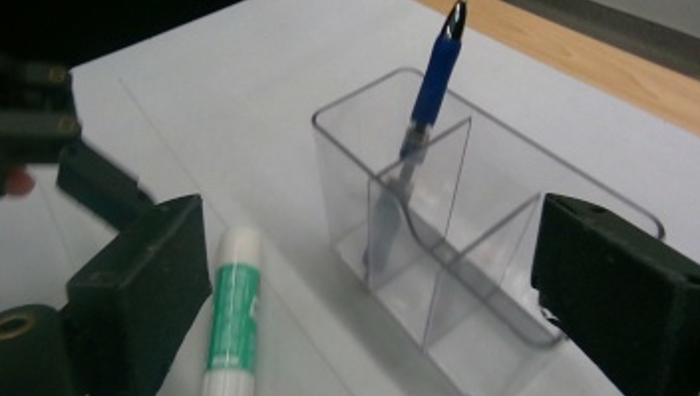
Can you tell me which is farther away, pixel (x=295, y=287) or the blue pen @ (x=436, y=66)?

Pixel (x=295, y=287).

distance pixel (x=235, y=164) and the blue pen @ (x=436, y=66)

18.0 cm.

Guess how far pixel (x=384, y=245) is from the lens.

19.1 cm.

the depth at pixel (x=235, y=164)?

31.8 cm.

camera-to-pixel (x=697, y=148) minus camera-to-pixel (x=299, y=361)?

8.5 cm.

Compute the depth of pixel (x=492, y=239) in camera coordinates.

17.5 cm.

What is the direct line distance between pixel (x=697, y=148) and pixel (x=295, y=287)?

29.1 cm.

